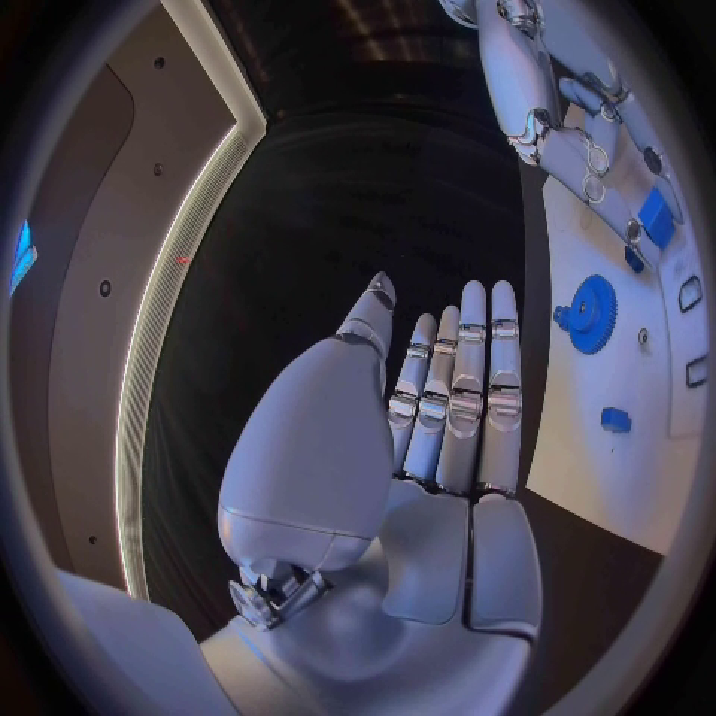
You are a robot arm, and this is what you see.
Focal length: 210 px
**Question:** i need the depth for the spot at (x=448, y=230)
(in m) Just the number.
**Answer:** 0.625

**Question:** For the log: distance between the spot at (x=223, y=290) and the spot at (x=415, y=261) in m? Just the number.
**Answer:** 0.838

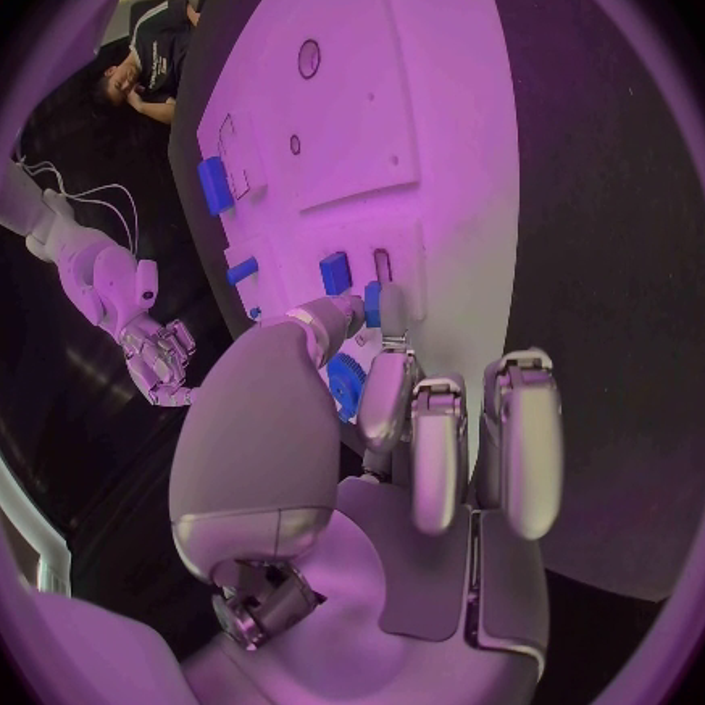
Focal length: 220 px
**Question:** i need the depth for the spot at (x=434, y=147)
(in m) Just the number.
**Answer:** 0.091

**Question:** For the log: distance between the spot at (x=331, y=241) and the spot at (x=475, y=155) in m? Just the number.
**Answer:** 0.115

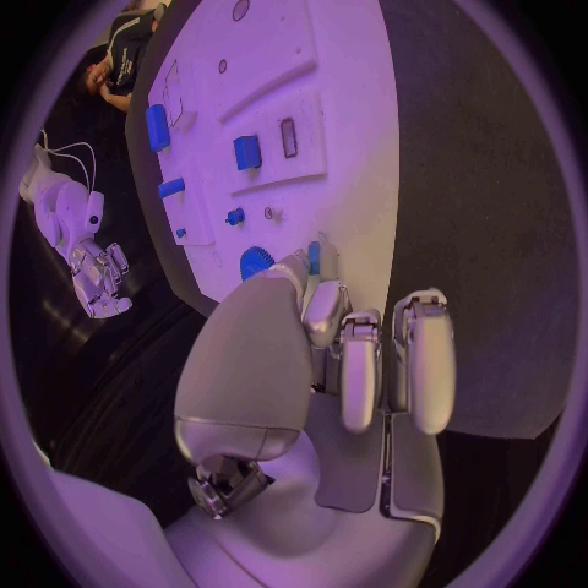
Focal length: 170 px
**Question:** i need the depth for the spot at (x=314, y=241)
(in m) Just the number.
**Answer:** 0.151

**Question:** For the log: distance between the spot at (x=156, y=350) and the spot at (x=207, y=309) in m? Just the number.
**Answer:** 0.734

